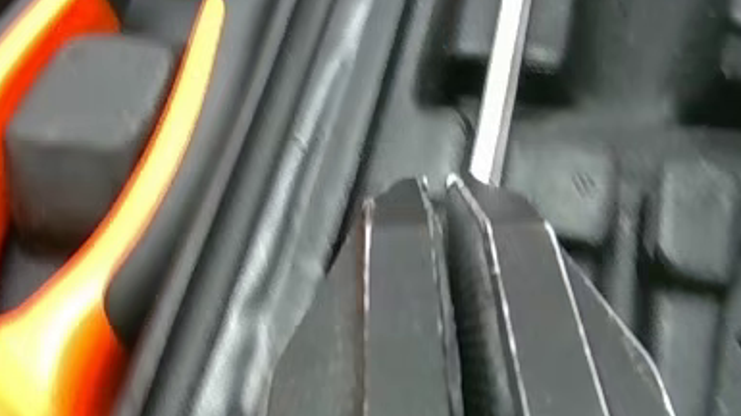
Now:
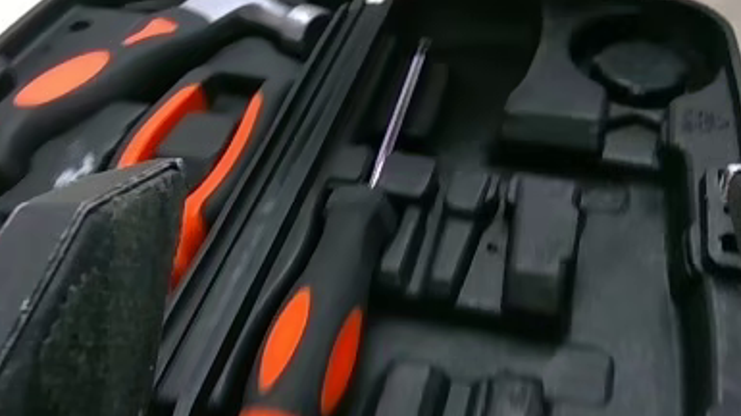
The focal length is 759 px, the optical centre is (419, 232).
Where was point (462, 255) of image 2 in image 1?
[705, 380]
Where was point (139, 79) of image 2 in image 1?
out of view
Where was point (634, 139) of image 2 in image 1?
out of view
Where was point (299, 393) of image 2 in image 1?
out of view
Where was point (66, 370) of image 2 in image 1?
on the gripper
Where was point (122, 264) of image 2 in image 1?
on the gripper
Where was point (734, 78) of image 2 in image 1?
out of view
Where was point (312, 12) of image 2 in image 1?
out of view
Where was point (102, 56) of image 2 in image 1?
out of view
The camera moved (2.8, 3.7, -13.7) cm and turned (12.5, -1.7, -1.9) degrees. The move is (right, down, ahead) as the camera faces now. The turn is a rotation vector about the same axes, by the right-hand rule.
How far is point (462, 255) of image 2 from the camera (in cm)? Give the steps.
Match in image 1: (705, 380)
Lens distortion: small
Without the rotation = (705, 380) rotated by (-12.5, 1.7, 1.9) degrees = (745, 577)
Disparity in y = 577 − 255 = 322 px
Pixels from centre = 577 − 232 = 345 px
Depth = (focal length × move down − pixels from centre × move ahead) ÷ disparity = (759 × 3.7 − 345 × (-13.7)) ÷ 322 = (2808.3 − (-4726.5)) ÷ 322 = 7534.8 ÷ 322 = 23.4 cm
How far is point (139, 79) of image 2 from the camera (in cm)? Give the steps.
Match in image 1: out of view, so can't triangulate
Depth ≈ 29.0 cm
